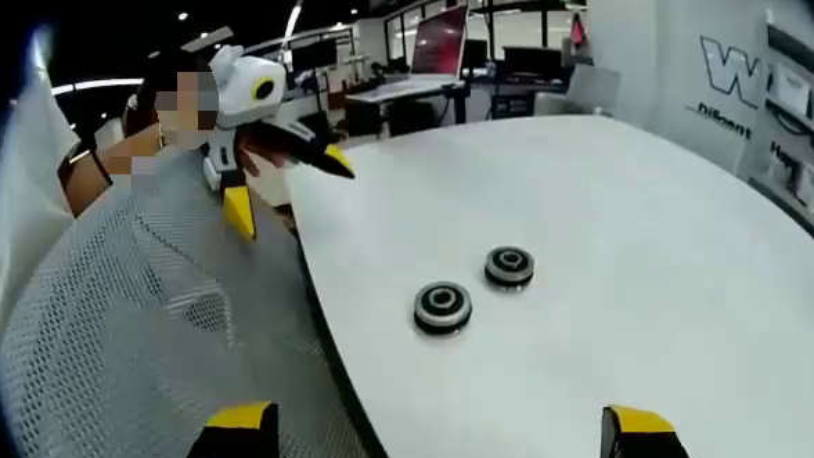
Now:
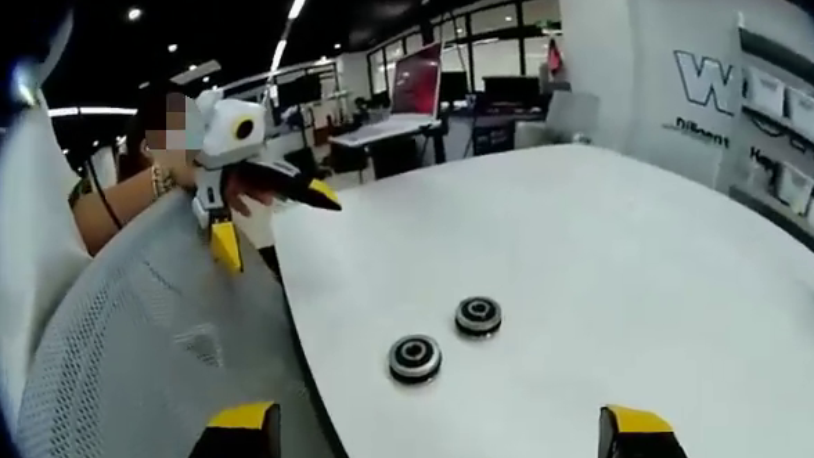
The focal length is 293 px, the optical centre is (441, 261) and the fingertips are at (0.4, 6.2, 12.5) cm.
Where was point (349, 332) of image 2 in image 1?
[369, 282]
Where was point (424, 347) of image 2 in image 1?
[453, 295]
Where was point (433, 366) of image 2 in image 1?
[462, 316]
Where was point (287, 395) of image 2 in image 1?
[298, 356]
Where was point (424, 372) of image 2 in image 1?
[452, 322]
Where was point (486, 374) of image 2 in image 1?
[514, 331]
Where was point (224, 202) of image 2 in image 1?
[238, 164]
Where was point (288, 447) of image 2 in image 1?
[298, 407]
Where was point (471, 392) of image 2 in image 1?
[502, 346]
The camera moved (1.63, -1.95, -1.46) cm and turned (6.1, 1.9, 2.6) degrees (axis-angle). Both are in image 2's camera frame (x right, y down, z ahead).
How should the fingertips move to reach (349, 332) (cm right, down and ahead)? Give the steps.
In image 1: (369, 282)
Lens distortion: too large to triangulate
Depth ≈ 26.9 cm
Right of the camera ≈ -8.9 cm
Down from the camera ≈ 6.9 cm
Offset = (right, down, depth) − fingertips = (-8.9, 6.9, 26.9) − (0.4, 6.2, 12.5) = (-9.3, 0.7, 14.4) cm
Would closing now pinch that exact spot? no
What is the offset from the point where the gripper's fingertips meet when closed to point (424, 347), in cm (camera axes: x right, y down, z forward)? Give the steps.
In image 1: (453, 295)
Lens distortion: small
Corrected for the turn = (453, 295) rotated by (-6.1, -1.9, -2.6) degrees = (446, 327)
Parallax in x = 446 − 424 = 22 px
Pixels from centre = 446 − 441 = 5 px
Depth = (focal length × move right − pixels from centre × move ahead) / parallax = (293 × 1.63 − 5 × (-1.46)) / 22 = (477.59 − (-7.3)) / 22 = 484.89 / 22 = 22.0 cm
Right of the camera ≈ -1.3 cm
Down from the camera ≈ 6.7 cm
Offset = (right, down, depth) − fingertips = (-1.3, 6.7, 22.0) − (0.4, 6.2, 12.5) = (-1.7, 0.5, 9.5) cm
Would closing now pinch that exact spot? no
